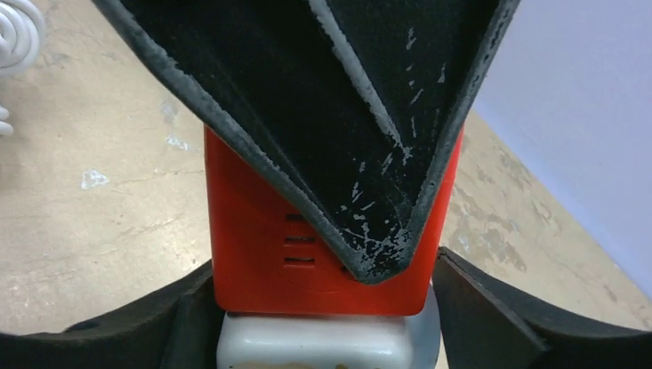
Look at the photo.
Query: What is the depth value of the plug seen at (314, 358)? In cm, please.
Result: 9.7 centimetres
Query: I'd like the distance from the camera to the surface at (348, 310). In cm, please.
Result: 9.7 centimetres
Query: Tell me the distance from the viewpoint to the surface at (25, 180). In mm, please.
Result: 256 millimetres
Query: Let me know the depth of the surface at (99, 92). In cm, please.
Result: 31.9 centimetres
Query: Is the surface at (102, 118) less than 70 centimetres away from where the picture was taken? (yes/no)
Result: yes
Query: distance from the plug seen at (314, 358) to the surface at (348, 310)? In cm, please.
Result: 1.5 centimetres
